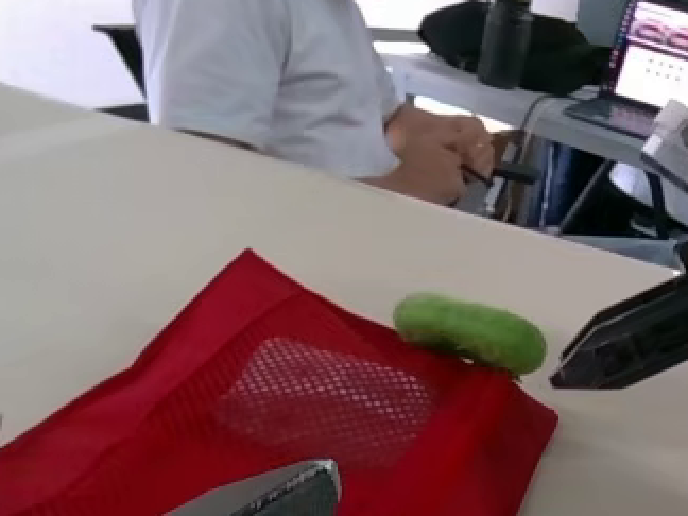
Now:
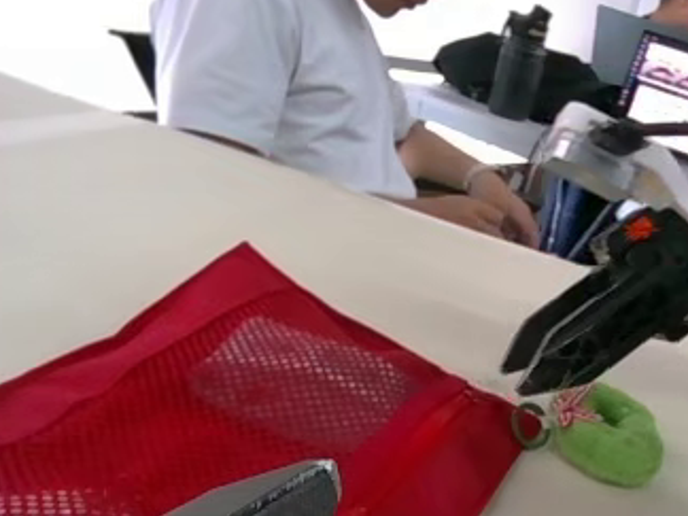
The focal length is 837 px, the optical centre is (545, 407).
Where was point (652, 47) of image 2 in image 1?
[641, 6]
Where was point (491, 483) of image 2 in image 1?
[527, 489]
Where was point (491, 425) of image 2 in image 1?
[522, 430]
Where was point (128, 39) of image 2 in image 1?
[112, 33]
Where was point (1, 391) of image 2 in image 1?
[34, 436]
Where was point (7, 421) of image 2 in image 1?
[45, 468]
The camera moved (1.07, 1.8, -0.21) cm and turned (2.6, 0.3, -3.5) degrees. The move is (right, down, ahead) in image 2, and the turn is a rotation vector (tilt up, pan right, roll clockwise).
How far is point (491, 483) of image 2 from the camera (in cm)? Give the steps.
Match in image 1: (527, 489)
Lens distortion: small
Corrected for the turn = (527, 489) rotated by (-2.6, -0.3, 3.5) degrees = (516, 526)
Parallax in y = 526 − 483 = 43 px
Pixels from centre = 526 − 407 = 119 px
Depth = (focal length × move down − pixels from centre × move ahead) ÷ parallax = (837 × 1.8 − 119 × (-0.21)) ÷ 43 = (1506.6 − (-24.99)) ÷ 43 = 1531.59 ÷ 43 = 35.6 cm
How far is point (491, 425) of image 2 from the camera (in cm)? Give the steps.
Match in image 1: (522, 430)
Lens distortion: small
Corrected for the turn = (522, 430) rotated by (-2.6, -0.3, 3.5) degrees = (515, 466)
Parallax in y = 466 − 425 = 41 px
Pixels from centre = 466 − 407 = 59 px
Depth = (focal length × move down − pixels from centre × move ahead) ÷ parallax = (837 × 1.8 − 59 × (-0.21)) ÷ 41 = (1506.6 − (-12.39)) ÷ 41 = 1518.99 ÷ 41 = 37.0 cm
